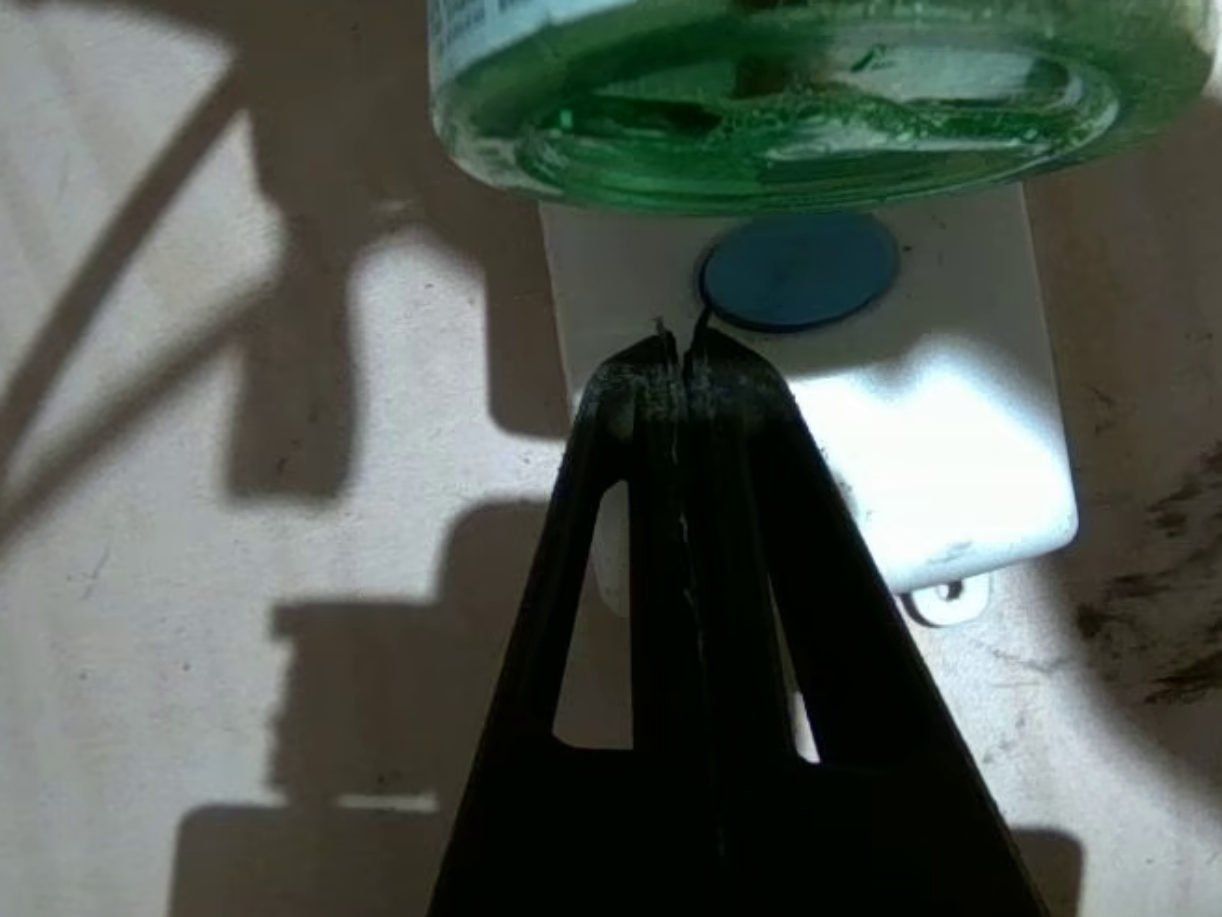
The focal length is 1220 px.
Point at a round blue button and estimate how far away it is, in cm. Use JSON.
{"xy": [792, 271], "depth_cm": 13.1}
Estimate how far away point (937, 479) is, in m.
0.133
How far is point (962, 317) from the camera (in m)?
0.133
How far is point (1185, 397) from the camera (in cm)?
17.0
